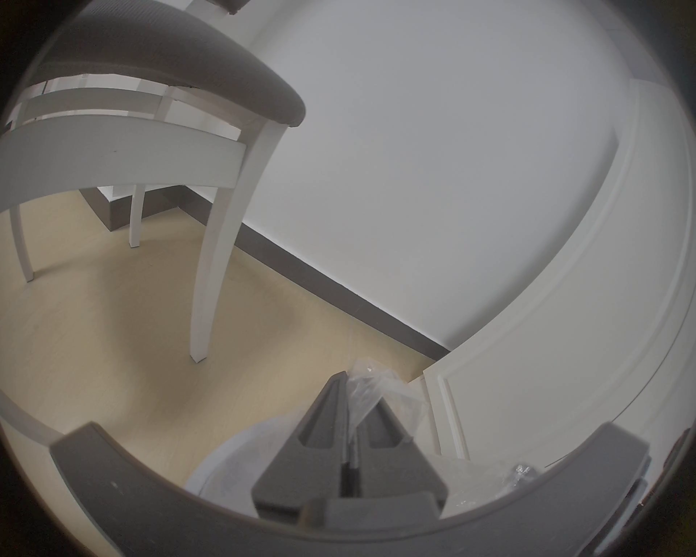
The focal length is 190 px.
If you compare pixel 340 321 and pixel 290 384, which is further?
pixel 340 321

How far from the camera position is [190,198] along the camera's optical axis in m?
0.512

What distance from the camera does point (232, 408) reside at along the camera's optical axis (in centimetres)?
27.4

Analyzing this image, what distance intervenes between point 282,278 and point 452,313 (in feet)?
2.228

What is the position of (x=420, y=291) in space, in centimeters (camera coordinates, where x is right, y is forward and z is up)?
(26.6, 66.0, -4.6)

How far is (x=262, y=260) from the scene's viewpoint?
2.050 ft

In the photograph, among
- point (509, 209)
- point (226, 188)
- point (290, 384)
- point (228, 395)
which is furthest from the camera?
point (509, 209)

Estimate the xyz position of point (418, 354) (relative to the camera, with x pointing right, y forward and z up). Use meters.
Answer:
(0.330, 0.804, -0.352)

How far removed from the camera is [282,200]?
0.525m

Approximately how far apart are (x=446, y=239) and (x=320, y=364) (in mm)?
539

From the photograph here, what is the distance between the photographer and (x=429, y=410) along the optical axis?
0.463m

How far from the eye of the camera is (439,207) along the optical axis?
509mm

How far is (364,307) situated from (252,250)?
1.502 feet

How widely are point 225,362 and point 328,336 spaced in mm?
316

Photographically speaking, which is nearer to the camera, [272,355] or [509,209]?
[272,355]

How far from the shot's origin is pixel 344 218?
54.7 centimetres

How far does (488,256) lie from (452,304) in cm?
22.8

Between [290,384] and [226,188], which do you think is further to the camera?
[290,384]

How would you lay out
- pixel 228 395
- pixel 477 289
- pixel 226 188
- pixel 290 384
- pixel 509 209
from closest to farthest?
1. pixel 226 188
2. pixel 228 395
3. pixel 290 384
4. pixel 509 209
5. pixel 477 289

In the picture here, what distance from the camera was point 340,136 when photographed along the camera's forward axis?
16.94 inches

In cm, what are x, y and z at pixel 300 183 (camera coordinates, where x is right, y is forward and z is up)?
(-13.7, 50.0, 27.7)

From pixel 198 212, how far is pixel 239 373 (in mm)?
572

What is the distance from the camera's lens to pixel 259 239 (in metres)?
0.586
